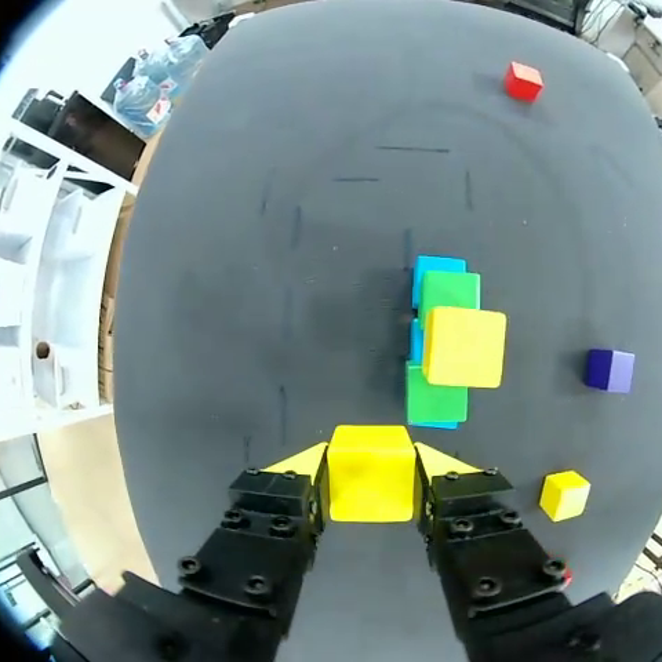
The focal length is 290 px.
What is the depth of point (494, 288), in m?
0.194
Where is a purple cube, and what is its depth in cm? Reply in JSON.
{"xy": [610, 366], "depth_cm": 15.9}
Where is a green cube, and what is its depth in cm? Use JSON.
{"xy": [444, 288], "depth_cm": 13.8}
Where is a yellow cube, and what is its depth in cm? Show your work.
Location: (462, 337)
Edge pixels: (461, 385), (467, 310)
Apparent size = sqrt((467 - 461)**2 + (385 - 310)**2) = 75 px
True size ~ 3.0 cm
Depth = focal length * true size / apparent size = 290 * 3.0 / 75 = 11.6 cm
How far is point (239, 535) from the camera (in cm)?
5.3
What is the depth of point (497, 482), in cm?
7.1
